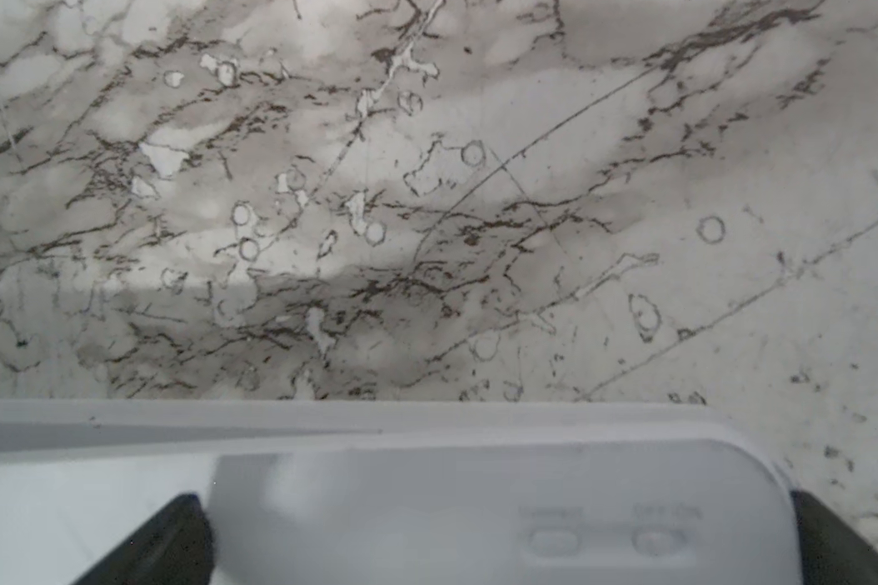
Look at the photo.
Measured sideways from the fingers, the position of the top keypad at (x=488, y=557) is 0.001 meters left.
